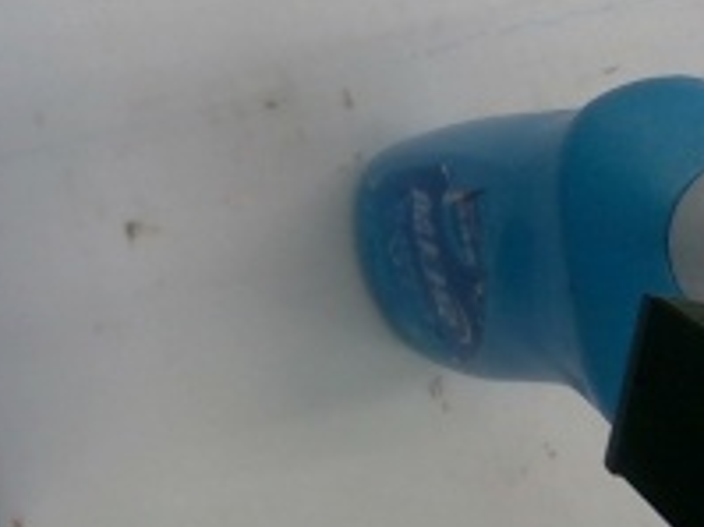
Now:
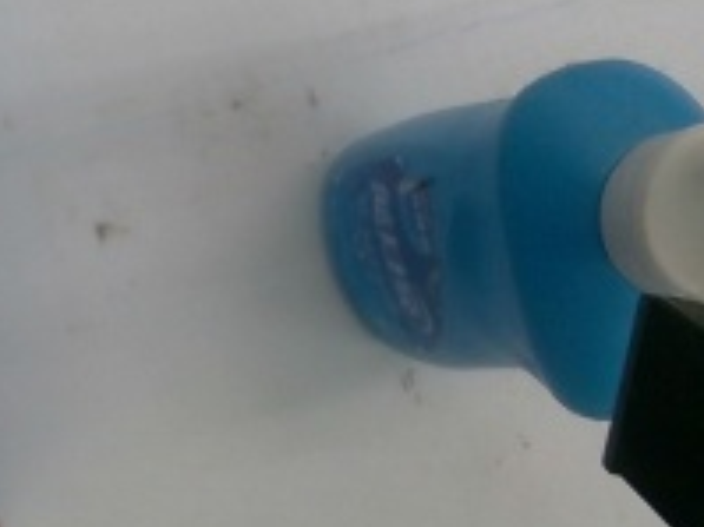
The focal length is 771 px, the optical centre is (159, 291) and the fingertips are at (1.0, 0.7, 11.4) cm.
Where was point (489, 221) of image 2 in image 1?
[546, 237]
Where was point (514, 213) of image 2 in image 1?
[575, 232]
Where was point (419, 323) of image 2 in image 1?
[456, 333]
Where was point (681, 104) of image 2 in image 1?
out of view
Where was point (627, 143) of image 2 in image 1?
[700, 165]
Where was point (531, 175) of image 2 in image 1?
[595, 194]
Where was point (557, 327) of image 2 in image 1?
[610, 345]
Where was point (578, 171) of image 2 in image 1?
[646, 191]
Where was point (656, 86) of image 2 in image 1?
out of view
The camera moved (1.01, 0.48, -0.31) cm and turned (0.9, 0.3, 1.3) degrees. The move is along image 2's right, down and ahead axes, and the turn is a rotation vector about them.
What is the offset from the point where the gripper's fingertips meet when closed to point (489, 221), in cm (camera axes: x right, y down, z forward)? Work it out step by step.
Same point in image 1: (546, 237)
Lens distortion: small
With the camera's turn undone = (546, 237) rotated by (-0.9, -0.3, -1.3) degrees = (539, 241)
Parallax in x = 539 - 489 = 50 px
Pixels from centre = 539 - 159 = 380 px
Depth = (focal length * move right - pixels from centre * move ahead) / parallax = (771 * 1.01 - 380 * (-0.31)) / 50 = (778.71 - (-117.8)) / 50 = 896.51 / 50 = 17.9 cm
Right of the camera = (x - centre x) * depth / focal length = (489 - 159) * 17.9 / 771 = 7.7 cm
Down from the camera = (y - centre y) * depth / focal length = (221 - 291) * 17.9 / 771 = -1.6 cm
Offset = (right, down, depth) - fingertips = (7.7, -1.6, 17.9) - (1.0, 0.7, 11.4) = (6.7, -2.3, 6.5) cm
Between the fingers? no
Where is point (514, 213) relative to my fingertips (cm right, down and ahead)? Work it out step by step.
Same point in image 1: (575, 232)
Lens distortion: small
With the camera's turn undone = (575, 232) rotated by (-0.9, -0.3, -1.3) degrees = (568, 235)
Parallax in x = 568 - 514 = 54 px
Pixels from centre = 568 - 159 = 409 px
Depth = (focal length * move right - pixels from centre * move ahead) / parallax = (771 * 1.01 - 409 * (-0.31)) / 54 = (778.71 - (-126.79)) / 54 = 905.5 / 54 = 16.8 cm
Right of the camera = (x - centre x) * depth / focal length = (514 - 159) * 16.8 / 771 = 7.7 cm
Down from the camera = (y - centre y) * depth / focal length = (213 - 291) * 16.8 / 771 = -1.7 cm
Offset = (right, down, depth) - fingertips = (7.7, -1.7, 16.8) - (1.0, 0.7, 11.4) = (6.7, -2.4, 5.4) cm
Between the fingers? no
